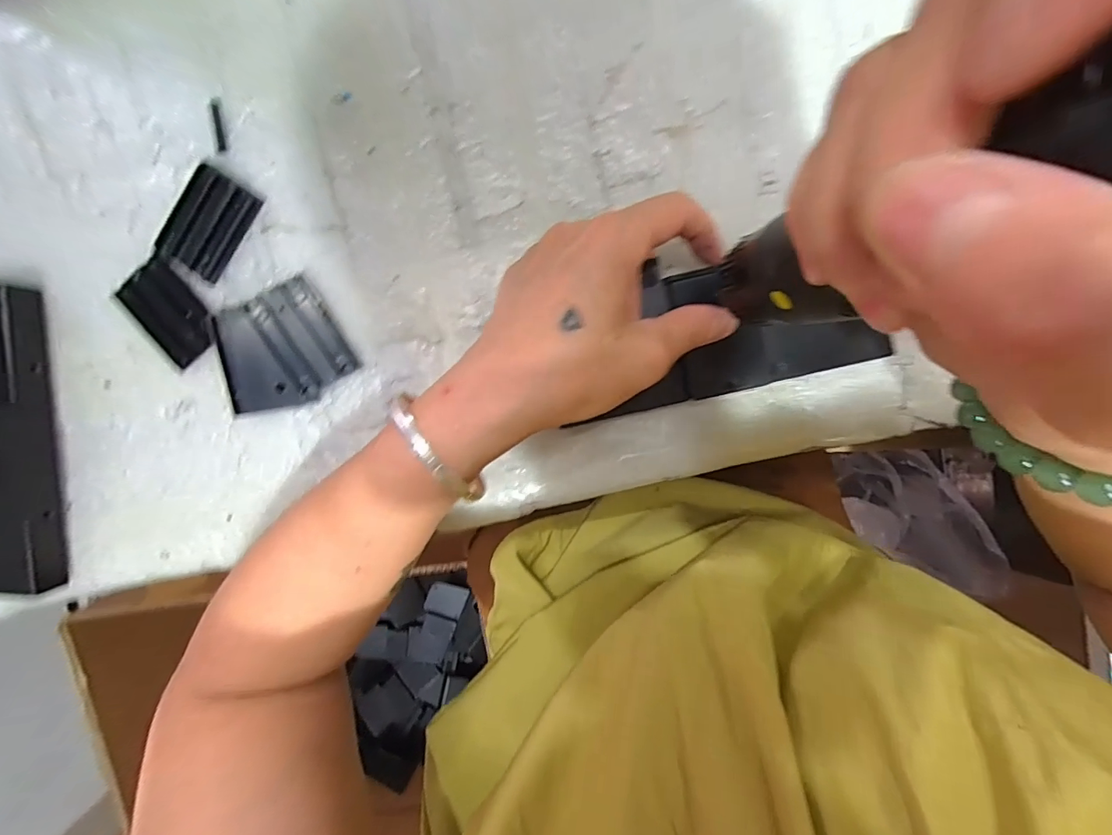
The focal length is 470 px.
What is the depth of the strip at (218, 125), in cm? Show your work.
Edges: (215, 98), (223, 153)
Real size ≈ 2.9 cm
Size in the image = sqrt((223 - 215)^2 + (153 - 98)^2) = 56 px
Distance = focal length * real size / size in the image = 470 * 2.9 / 56 = 24.3 cm
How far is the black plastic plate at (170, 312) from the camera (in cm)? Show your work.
Edges: (135, 271), (206, 350)
Real size ≈ 5.7 cm
Size in the image = sqrt((206 - 135)^2 + (350 - 271)^2) = 106 px
Distance = focal length * real size / size in the image = 470 * 5.7 / 106 = 25.3 cm
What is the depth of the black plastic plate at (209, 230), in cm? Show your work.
Edges: (235, 177), (183, 267)
Real size ≈ 5.4 cm
Size in the image = sqrt((235 - 183)^2 + (267 - 177)^2) = 104 px
Distance = focal length * real size / size in the image = 470 * 5.4 / 104 = 24.4 cm
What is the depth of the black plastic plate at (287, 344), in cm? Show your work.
Edges: (232, 405), (354, 350)
Real size ≈ 7.1 cm
Size in the image = sqrt((354 - 232)^2 + (405 - 350)^2) = 134 px
Distance = focal length * real size / size in the image = 470 * 7.1 / 134 = 24.9 cm
